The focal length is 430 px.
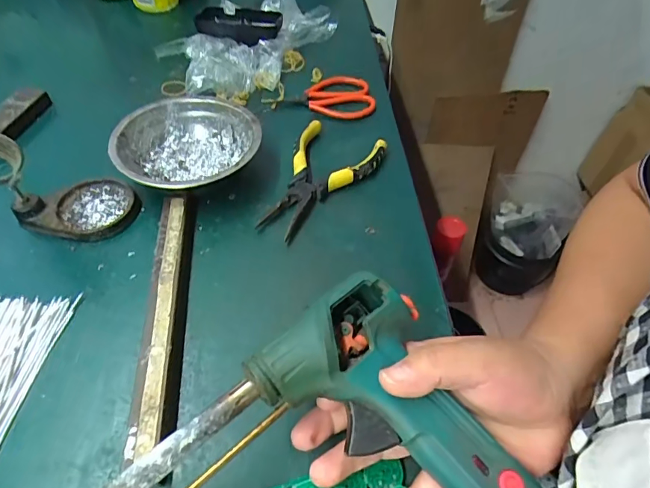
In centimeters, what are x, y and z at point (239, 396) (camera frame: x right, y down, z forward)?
(-4.2, 7.5, 21.0)

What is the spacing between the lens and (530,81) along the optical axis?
0.798 m

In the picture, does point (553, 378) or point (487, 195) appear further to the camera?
point (487, 195)

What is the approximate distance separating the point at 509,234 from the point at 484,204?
0.092 meters

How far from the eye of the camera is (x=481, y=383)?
0.214 metres

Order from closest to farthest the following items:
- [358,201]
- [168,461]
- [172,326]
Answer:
1. [168,461]
2. [172,326]
3. [358,201]

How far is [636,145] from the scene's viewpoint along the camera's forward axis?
3.013 ft

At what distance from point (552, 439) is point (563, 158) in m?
0.894

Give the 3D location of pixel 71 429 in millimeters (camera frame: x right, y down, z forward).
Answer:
(-153, 111, 256)

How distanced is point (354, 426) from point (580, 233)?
21.8 cm

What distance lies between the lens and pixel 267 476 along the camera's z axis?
248mm

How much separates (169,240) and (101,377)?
10.7 centimetres

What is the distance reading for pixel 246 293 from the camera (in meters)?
0.325

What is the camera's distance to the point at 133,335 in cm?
29.6

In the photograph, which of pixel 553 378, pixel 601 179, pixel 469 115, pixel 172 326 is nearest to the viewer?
pixel 553 378

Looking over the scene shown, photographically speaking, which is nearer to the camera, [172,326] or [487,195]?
[172,326]

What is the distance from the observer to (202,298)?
1.047 feet

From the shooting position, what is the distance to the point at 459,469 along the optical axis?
209 millimetres

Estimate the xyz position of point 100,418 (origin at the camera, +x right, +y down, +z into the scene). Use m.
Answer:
(-0.137, 0.107, 0.260)

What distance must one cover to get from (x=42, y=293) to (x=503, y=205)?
3.261 feet

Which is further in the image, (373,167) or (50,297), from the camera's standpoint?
(373,167)

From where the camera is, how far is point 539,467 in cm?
22.6

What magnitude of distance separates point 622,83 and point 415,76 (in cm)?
39.5
